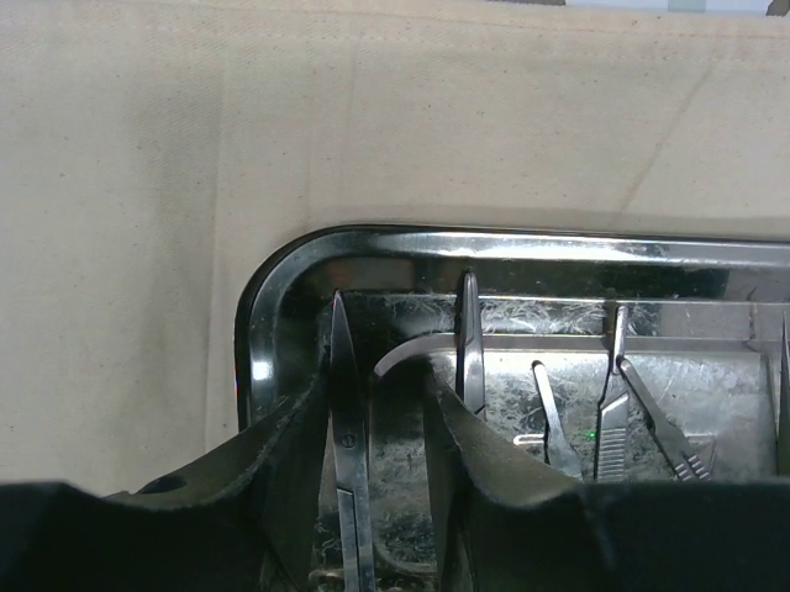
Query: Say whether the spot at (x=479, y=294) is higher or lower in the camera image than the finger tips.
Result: higher
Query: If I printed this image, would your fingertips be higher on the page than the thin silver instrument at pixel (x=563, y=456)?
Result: yes
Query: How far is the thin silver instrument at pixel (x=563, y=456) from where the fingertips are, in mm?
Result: approx 70mm
